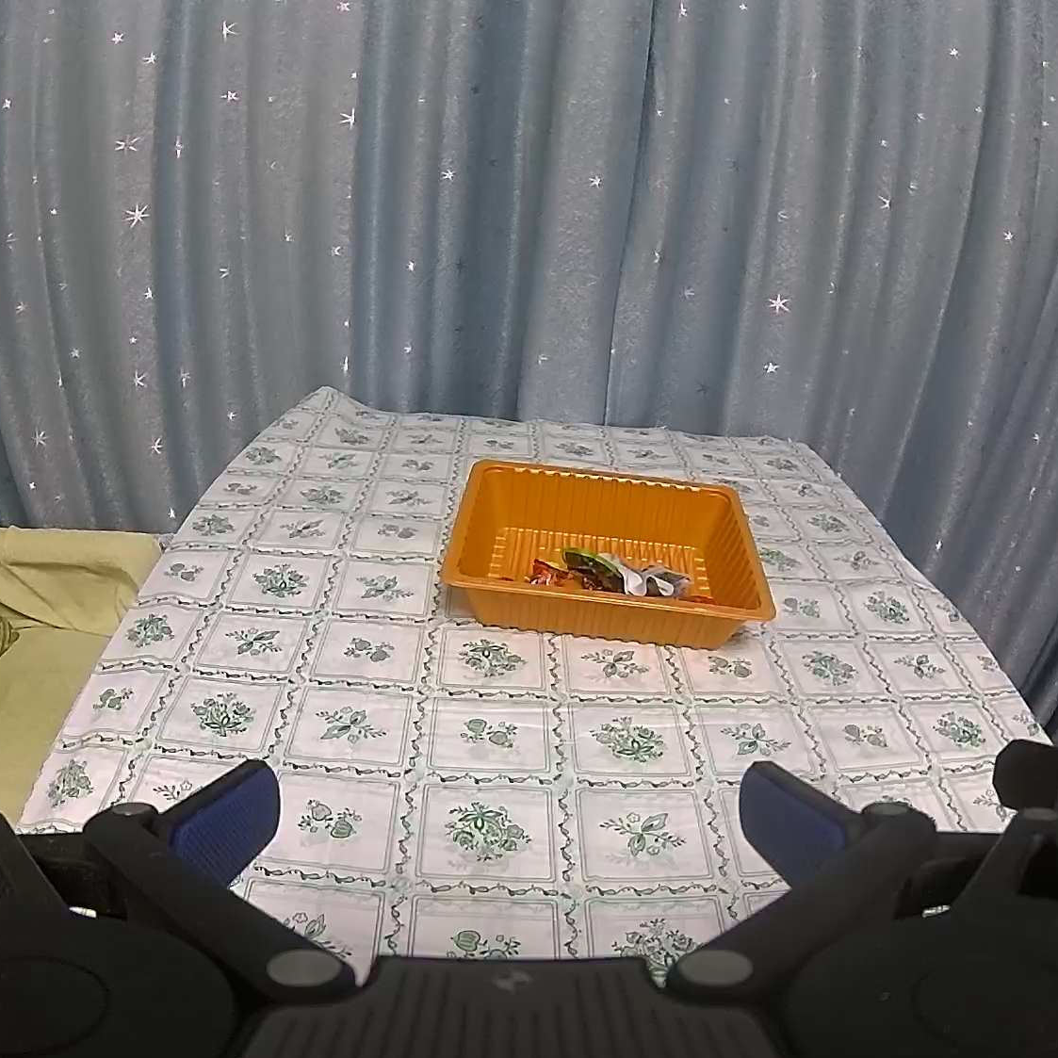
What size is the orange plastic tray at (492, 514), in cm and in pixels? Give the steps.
True size: about 27.5 cm
Opposite edges: (450, 538), (763, 573)
Size in the image = sqrt((763 - 450)^2 + (573 - 538)^2) = 315 px
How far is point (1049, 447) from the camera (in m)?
1.11
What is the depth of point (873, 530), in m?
0.80
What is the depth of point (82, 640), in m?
1.05
